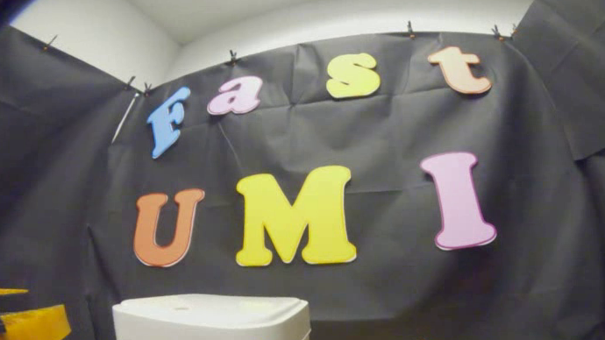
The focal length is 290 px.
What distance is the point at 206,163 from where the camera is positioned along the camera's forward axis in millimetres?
965

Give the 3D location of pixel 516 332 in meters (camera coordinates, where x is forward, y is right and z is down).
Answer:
(0.431, 0.545, 0.449)

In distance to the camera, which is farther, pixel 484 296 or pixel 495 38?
pixel 495 38

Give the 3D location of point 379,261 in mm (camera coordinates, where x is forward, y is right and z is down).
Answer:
(638, 190, 257)

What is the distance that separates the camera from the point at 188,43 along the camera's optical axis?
7.125 ft

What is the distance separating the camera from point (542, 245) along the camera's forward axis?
0.49 meters

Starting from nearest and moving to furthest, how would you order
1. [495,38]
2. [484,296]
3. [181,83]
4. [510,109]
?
[484,296] < [510,109] < [495,38] < [181,83]

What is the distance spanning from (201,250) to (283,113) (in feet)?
1.92

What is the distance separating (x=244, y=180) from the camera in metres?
0.88

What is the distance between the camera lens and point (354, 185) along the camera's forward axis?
0.77 metres

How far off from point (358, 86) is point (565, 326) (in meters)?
1.08

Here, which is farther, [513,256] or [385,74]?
[385,74]

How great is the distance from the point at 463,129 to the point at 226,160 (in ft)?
2.52

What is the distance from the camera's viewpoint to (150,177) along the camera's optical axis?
1.01 m

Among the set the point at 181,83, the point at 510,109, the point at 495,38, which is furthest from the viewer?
the point at 181,83

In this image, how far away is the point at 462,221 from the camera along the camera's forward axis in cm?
59.6

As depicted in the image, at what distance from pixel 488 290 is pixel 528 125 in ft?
1.85

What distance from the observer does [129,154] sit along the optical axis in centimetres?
110.3

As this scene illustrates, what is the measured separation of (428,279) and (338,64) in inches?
35.65

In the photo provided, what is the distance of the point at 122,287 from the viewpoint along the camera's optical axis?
2.625 ft

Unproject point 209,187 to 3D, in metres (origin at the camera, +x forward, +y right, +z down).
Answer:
(0.914, -0.320, 0.054)

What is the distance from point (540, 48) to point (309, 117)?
87.2cm

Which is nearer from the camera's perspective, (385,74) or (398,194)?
(398,194)
